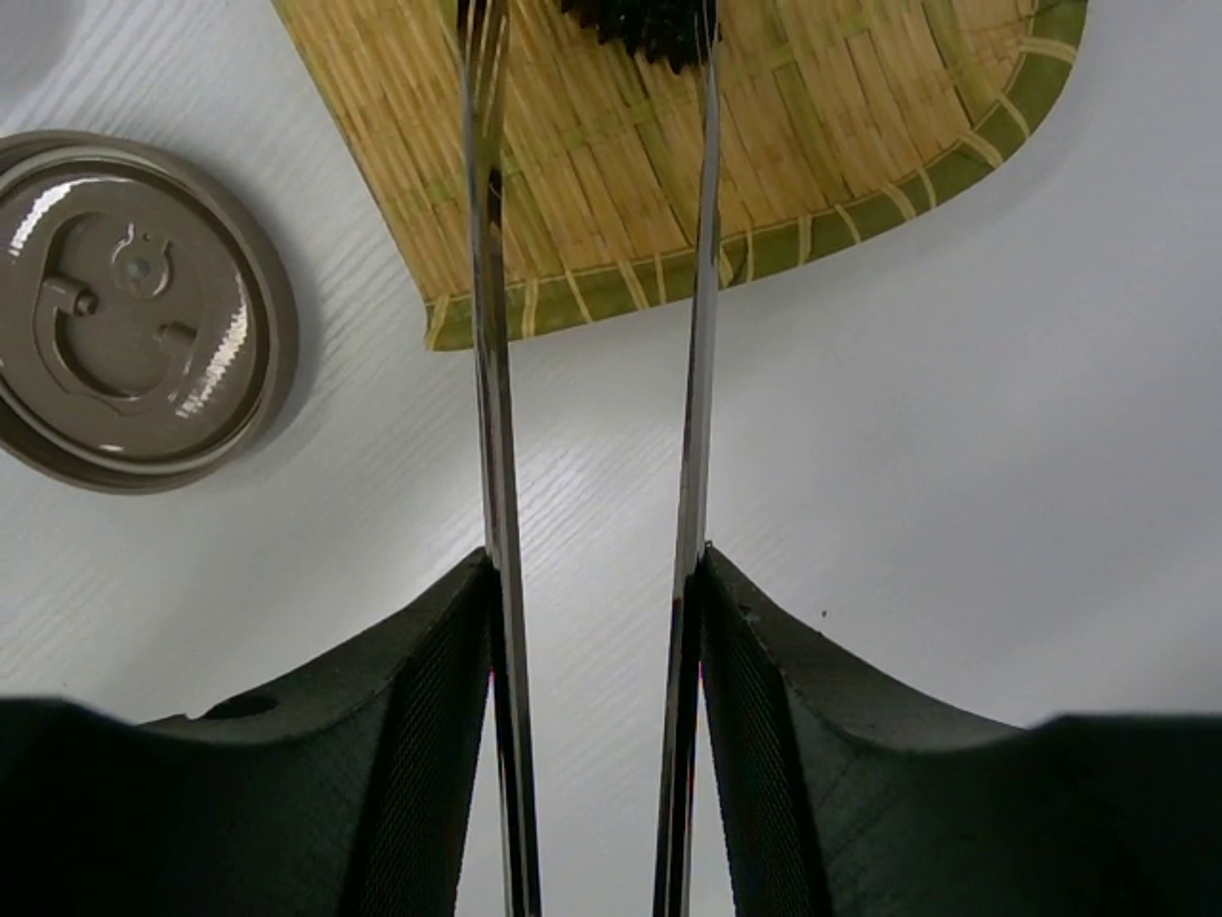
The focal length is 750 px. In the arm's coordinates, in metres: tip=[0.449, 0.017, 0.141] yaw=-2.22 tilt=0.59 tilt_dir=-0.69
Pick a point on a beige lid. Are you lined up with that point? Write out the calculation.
Beige lid: pixel (149, 316)
Where the gripper would land: (587, 424)
Error right in the picture ~ -0.148 m
Error up in the picture ~ 0.037 m
Picture right, in the arm's axes = (cos(yaw), sin(yaw)) = (cos(-2.22), sin(-2.22)) = (-0.605, -0.797)
Picture up, in the arm's axes = (-sin(yaw), cos(yaw)) = (0.797, -0.605)
Move = error right * picture right + error up * picture up = -0.148 * (-0.605, -0.797) + 0.037 * (0.797, -0.605) = (0.119, 0.096) m
Goal = tip + move = (0.449, 0.017) + (0.119, 0.096) = (0.568, 0.113) m
Length of the move = sqrt(0.119**2 + 0.096**2) = 0.153 m
Lined up (within 0.02 m)? 0.153 >= 0.02, so no
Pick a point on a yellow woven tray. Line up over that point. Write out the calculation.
Yellow woven tray: pixel (867, 109)
Where the gripper would land: (587, 424)
Error right in the picture ~ 0.084 m
Error up in the picture ~ 0.101 m
Picture right, in the arm's axes = (cos(yaw), sin(yaw)) = (cos(-2.22), sin(-2.22)) = (-0.605, -0.797)
Picture up, in the arm's axes = (-sin(yaw), cos(yaw)) = (0.797, -0.605)
Move = error right * picture right + error up * picture up = 0.084 * (-0.605, -0.797) + 0.101 * (0.797, -0.605) = (0.030, -0.128) m
Goal = tip + move = (0.449, 0.017) + (0.030, -0.128) = (0.479, -0.111) m
Length of the move = sqrt(0.030**2 + (-0.128)**2) = 0.131 m
Lined up before moving (within 0.02 m)? 0.131 >= 0.02, so no
